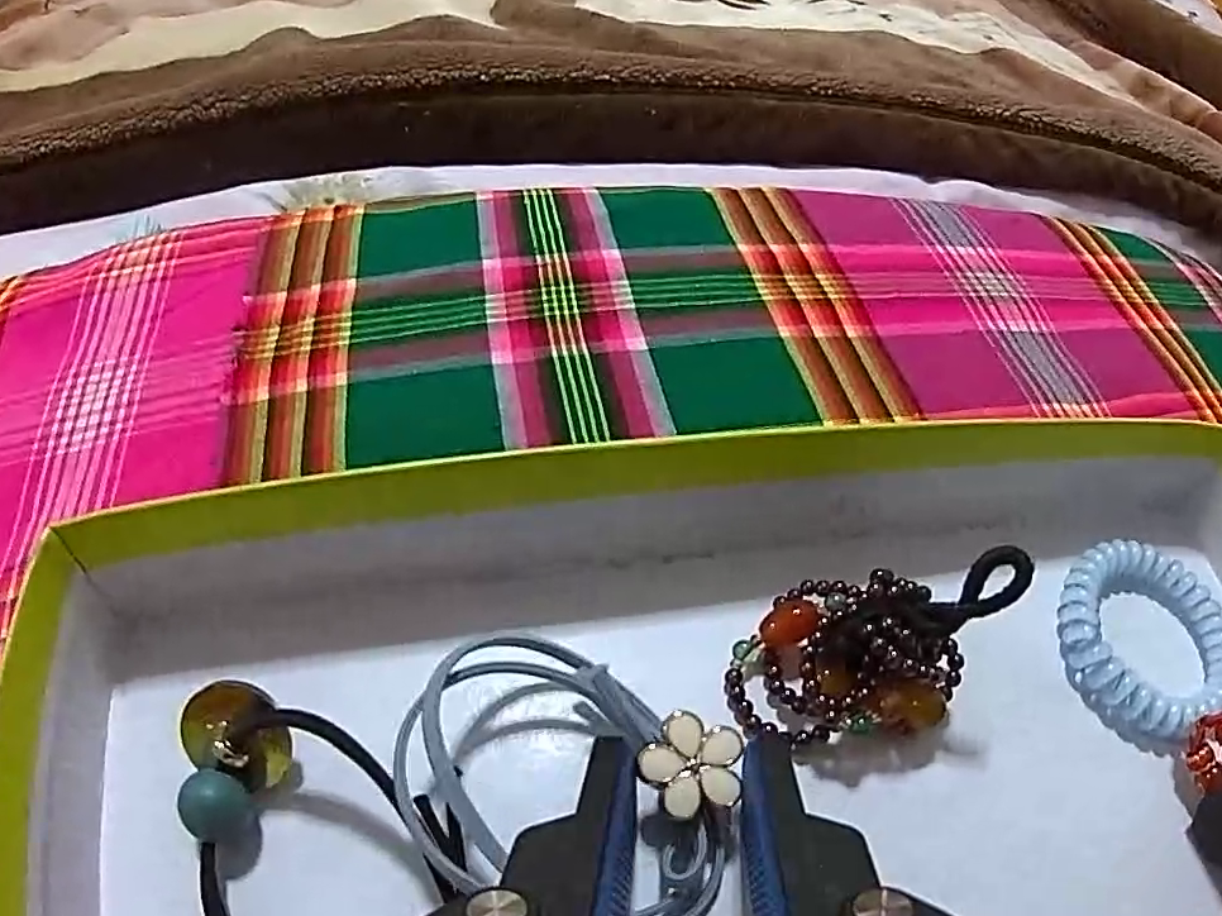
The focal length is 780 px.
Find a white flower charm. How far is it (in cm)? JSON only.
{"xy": [692, 759], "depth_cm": 12.1}
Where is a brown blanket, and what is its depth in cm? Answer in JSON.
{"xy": [516, 12], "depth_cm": 46.6}
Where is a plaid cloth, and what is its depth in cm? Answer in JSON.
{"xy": [263, 348], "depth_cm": 17.6}
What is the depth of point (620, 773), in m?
0.106
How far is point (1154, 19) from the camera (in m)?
0.686
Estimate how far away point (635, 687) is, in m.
0.140
